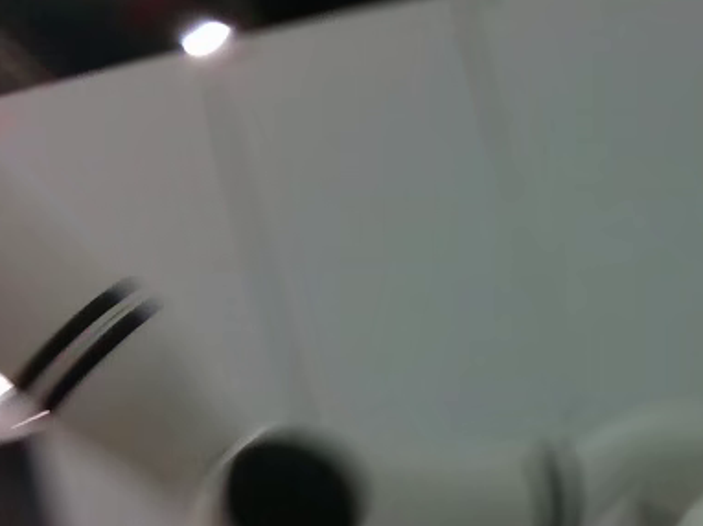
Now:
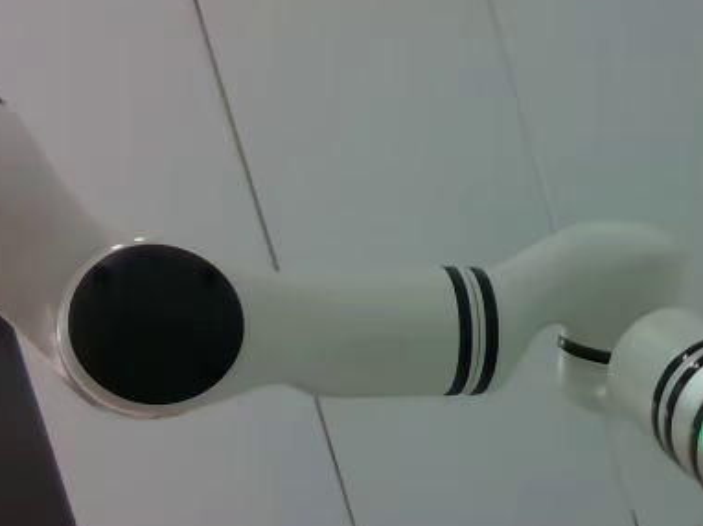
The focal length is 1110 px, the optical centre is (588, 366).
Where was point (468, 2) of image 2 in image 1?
[501, 185]
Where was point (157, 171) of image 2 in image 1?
[200, 330]
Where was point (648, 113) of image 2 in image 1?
[664, 290]
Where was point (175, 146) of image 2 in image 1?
[220, 306]
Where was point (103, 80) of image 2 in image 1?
[157, 244]
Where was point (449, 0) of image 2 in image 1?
[484, 183]
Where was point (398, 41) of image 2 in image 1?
[434, 218]
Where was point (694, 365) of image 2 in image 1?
out of view
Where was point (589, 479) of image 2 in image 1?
out of view
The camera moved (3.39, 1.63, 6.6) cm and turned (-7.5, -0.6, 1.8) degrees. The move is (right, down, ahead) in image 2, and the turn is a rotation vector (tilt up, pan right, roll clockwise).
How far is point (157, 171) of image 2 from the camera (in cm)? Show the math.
In image 1: (200, 330)
Lens distortion: small
With the camera's turn undone = (200, 330) rotated by (7.5, 0.6, -1.8) degrees = (205, 196)
Shift in x = 205 − 157 = 48 px
Pixels from centre = 205 − 588 = -383 px
Depth = (focal length × move right − pixels from centre × move ahead) ÷ shift = (1110 × 3.39 − (-383) × 6.6) ÷ 48 = (3762.9 − (-2527.8)) ÷ 48 = 6290.7 ÷ 48 = 131.1 cm
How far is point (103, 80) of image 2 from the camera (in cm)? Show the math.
In image 1: (157, 244)
Lens distortion: too large to triangulate
Depth ≈ 132.9 cm
